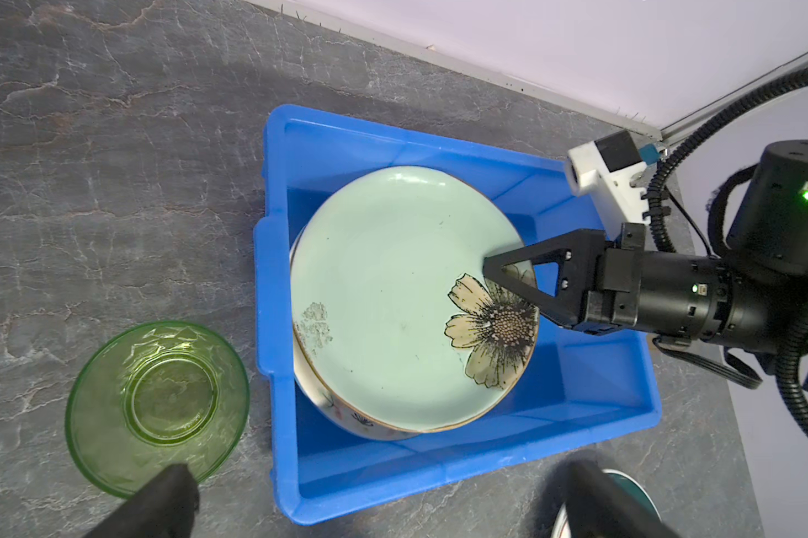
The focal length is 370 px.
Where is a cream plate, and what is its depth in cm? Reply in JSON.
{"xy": [415, 338], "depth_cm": 30.6}
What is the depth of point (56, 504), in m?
0.235
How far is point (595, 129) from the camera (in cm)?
59.5
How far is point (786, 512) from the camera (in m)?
0.560
